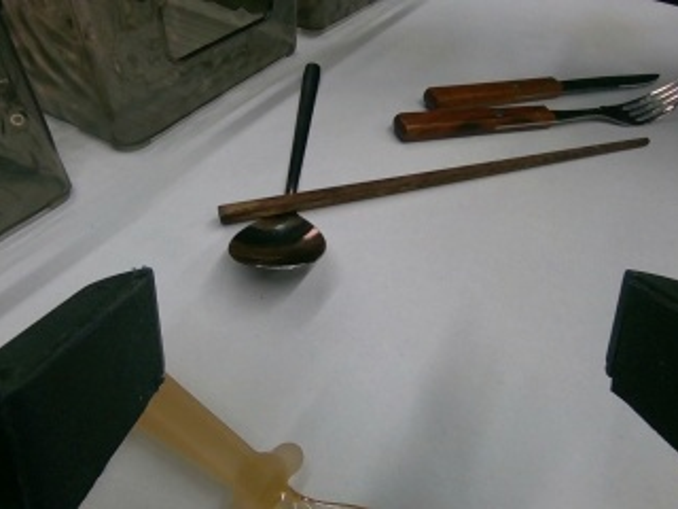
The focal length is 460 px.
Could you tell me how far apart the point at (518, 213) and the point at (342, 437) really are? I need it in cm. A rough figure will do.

Around 14 centimetres, point to point.

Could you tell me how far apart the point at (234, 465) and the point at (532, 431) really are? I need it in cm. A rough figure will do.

Around 9 centimetres, point to point.

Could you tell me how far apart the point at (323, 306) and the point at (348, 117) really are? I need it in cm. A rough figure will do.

Around 13 centimetres, point to point.

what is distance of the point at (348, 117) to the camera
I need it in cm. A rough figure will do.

Looks like 26 centimetres.

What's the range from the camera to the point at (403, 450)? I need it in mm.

Around 137 millimetres.

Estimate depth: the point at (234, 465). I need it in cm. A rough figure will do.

13 centimetres.

